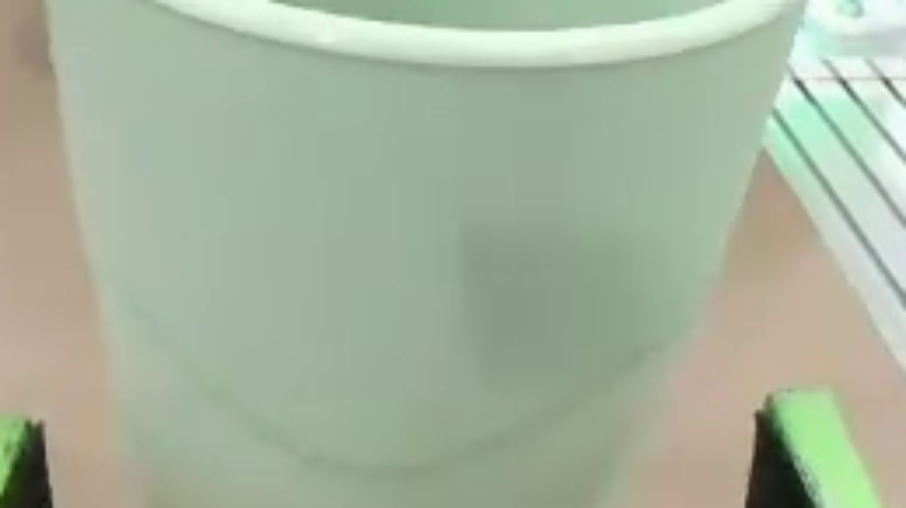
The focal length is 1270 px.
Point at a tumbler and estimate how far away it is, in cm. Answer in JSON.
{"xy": [425, 271], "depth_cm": 11.3}
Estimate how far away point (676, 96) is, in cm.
11.1
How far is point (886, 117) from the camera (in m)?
0.685
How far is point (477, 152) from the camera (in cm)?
10.6
